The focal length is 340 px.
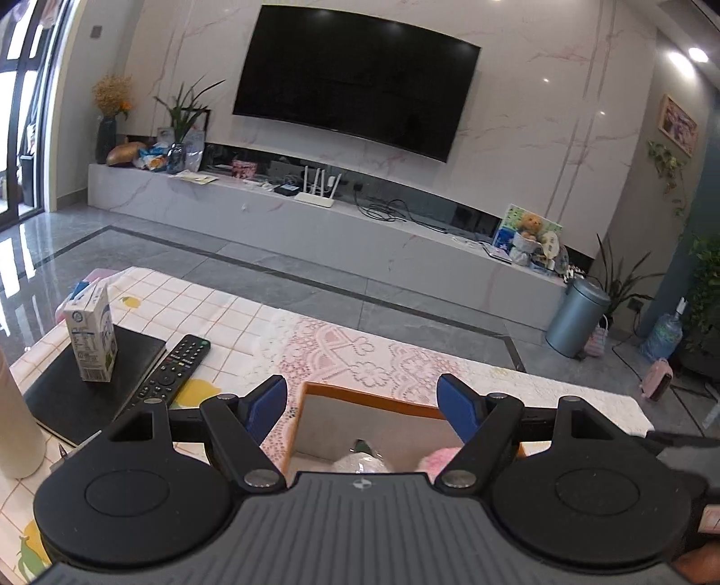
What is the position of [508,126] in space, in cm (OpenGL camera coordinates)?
(81.5, 95.7, -155.3)

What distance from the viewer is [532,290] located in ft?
5.622

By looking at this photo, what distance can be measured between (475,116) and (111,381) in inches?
74.55

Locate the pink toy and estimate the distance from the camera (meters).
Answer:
(438, 459), 0.282 meters

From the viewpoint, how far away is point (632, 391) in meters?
1.440

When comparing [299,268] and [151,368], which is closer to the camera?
[151,368]

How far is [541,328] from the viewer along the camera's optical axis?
5.930 ft

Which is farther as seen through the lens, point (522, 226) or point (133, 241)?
point (522, 226)

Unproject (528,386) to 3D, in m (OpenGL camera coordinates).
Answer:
(0.317, -0.164, -0.568)

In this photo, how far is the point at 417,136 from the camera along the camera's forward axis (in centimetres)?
156.2

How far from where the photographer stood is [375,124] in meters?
1.559

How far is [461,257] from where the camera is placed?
5.522 ft

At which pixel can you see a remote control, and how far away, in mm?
(173, 371), 377 mm

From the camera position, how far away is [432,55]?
1344mm

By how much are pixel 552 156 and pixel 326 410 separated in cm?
195.3

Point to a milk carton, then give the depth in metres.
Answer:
(92, 335), 0.284 metres

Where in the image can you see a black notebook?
(72,387)

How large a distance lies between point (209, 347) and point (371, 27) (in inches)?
67.35

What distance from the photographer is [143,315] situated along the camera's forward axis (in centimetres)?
45.8

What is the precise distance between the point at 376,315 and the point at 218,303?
3.225 ft

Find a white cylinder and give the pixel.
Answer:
[16, 427]
